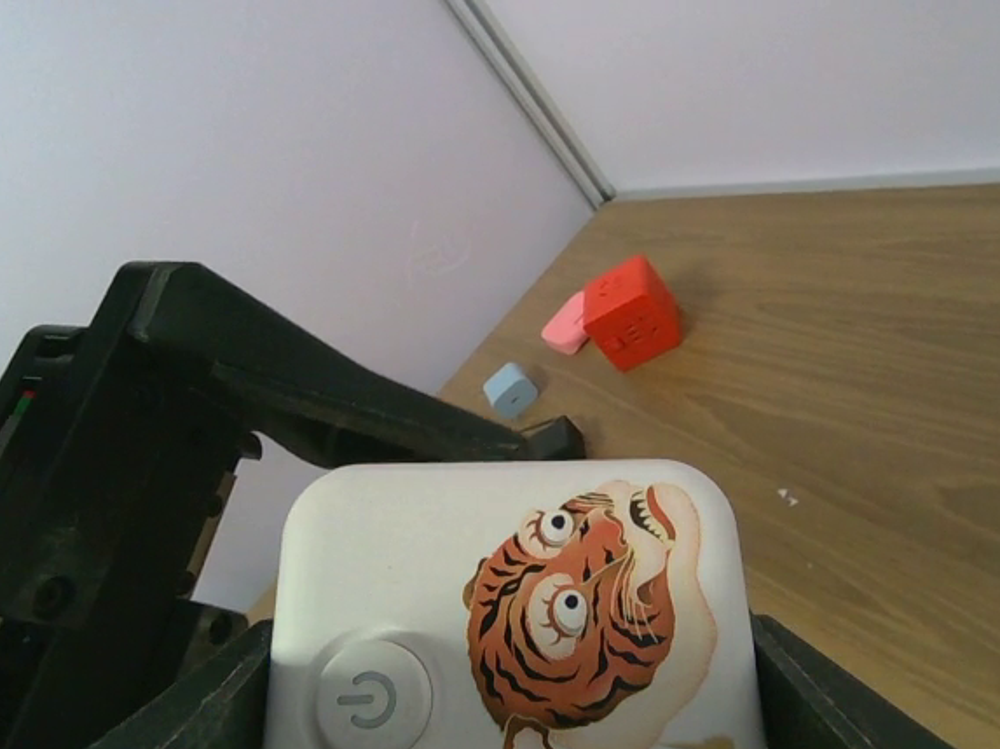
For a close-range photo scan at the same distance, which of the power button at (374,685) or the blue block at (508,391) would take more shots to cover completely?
the blue block
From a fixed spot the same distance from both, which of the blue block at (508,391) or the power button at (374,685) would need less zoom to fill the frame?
the blue block
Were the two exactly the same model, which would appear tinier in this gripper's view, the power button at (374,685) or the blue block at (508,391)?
the blue block
